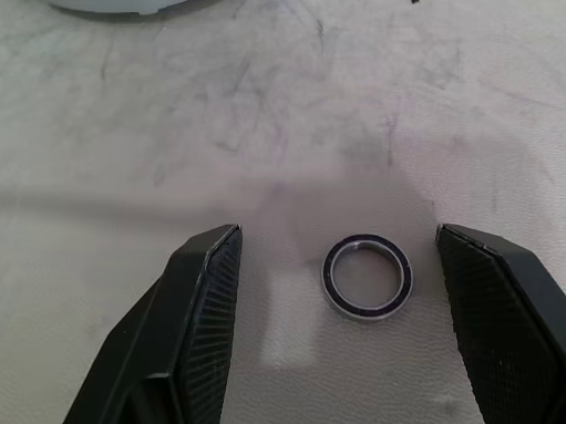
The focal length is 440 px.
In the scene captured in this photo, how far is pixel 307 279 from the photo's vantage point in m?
0.102

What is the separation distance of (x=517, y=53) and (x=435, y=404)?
0.362ft

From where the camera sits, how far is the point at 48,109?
5.17 inches

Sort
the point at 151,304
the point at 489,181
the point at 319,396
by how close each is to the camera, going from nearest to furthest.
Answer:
the point at 151,304 < the point at 319,396 < the point at 489,181

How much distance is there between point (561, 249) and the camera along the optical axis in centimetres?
10.3

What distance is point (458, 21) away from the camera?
0.471 feet

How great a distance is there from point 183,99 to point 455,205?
84 mm

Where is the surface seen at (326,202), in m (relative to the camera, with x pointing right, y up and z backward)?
(0.011, 0.003, -0.112)

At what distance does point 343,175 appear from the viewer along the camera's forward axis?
0.116 metres

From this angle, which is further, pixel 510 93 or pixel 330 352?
pixel 510 93

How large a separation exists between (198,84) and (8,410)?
96 millimetres

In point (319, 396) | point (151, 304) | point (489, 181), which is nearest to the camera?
point (151, 304)

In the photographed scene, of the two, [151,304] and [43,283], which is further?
[43,283]

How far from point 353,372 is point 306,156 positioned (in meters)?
0.057

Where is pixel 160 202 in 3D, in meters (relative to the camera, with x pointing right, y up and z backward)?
(-0.032, 0.003, -0.114)

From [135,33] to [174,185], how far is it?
0.064m

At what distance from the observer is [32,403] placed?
9.1 cm

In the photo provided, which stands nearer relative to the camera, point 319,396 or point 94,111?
point 319,396

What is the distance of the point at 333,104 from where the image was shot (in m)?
0.129

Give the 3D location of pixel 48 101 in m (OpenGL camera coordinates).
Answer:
(-0.070, 0.033, -0.133)

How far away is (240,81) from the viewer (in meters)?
0.135

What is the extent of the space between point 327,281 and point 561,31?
0.118 m

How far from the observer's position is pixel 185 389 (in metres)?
0.063
